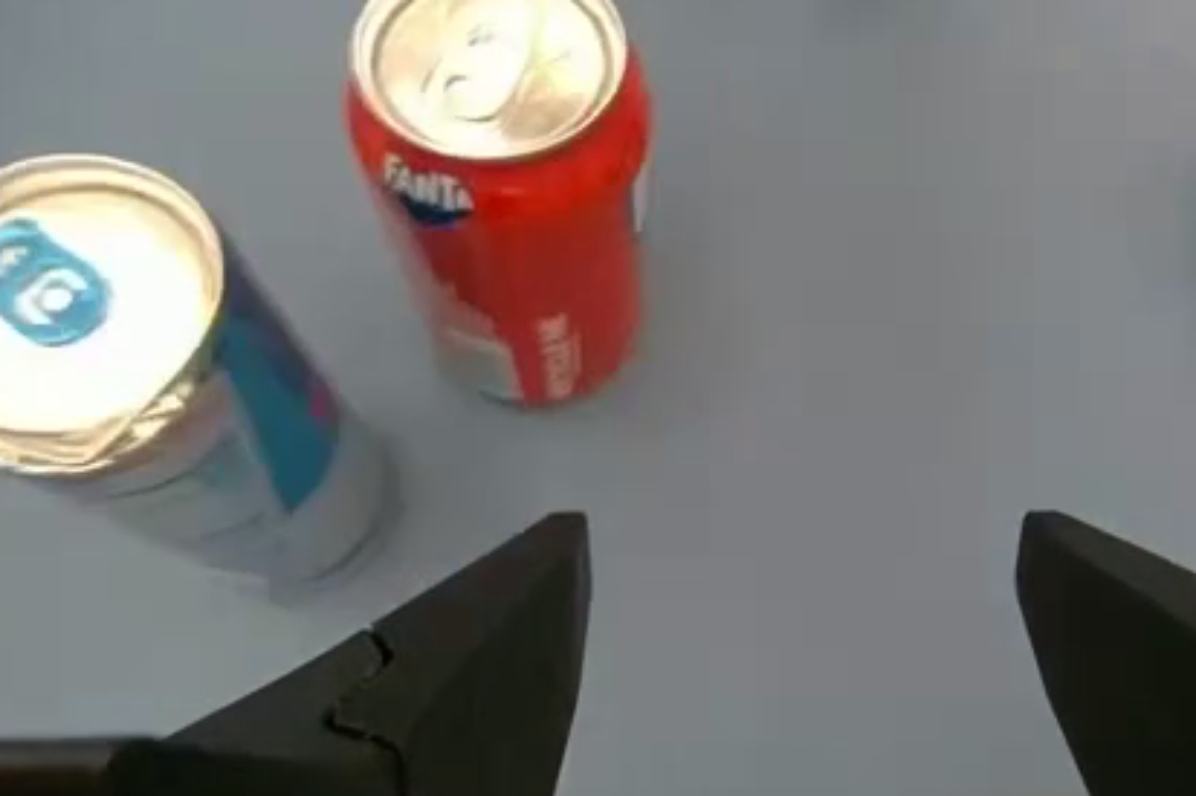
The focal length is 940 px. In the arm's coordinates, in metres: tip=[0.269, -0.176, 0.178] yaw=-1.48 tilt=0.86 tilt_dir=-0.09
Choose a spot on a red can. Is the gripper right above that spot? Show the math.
Red can: at (499, 108)
Spot straight below the gripper: (637, 743)
Error right in the picture ~ -0.045 m
Error up in the picture ~ 0.090 m
Picture right, in the arm's axes = (cos(yaw), sin(yaw)) = (cos(-1.48), sin(-1.48)) = (0.091, -0.996)
Picture up, in the arm's axes = (-sin(yaw), cos(yaw)) = (0.996, 0.091)
Move = error right * picture right + error up * picture up = -0.045 * (0.091, -0.996) + 0.090 * (0.996, 0.091) = (0.086, 0.053) m
Goal = tip + move = (0.269, -0.176) + (0.086, 0.053) = (0.355, -0.123) m
Distance to move = sqrt(0.086**2 + 0.053**2) = 0.101 m
Lined up (within 0.02 m)? 0.101 >= 0.02, so no
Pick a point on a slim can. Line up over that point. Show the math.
Slim can: at (68, 328)
Spot straight below the gripper: (637, 743)
Error right in the picture ~ -0.102 m
Error up in the picture ~ 0.038 m
Picture right, in the arm's axes = (cos(yaw), sin(yaw)) = (cos(-1.48), sin(-1.48)) = (0.091, -0.996)
Picture up, in the arm's axes = (-sin(yaw), cos(yaw)) = (0.996, 0.091)
Move = error right * picture right + error up * picture up = -0.102 * (0.091, -0.996) + 0.038 * (0.996, 0.091) = (0.029, 0.105) m
Goal = tip + move = (0.269, -0.176) + (0.029, 0.105) = (0.298, -0.071) m
Distance to move = sqrt(0.029**2 + 0.105**2) = 0.109 m
Lined up already (within 0.02 m)? 0.109 >= 0.02, so no
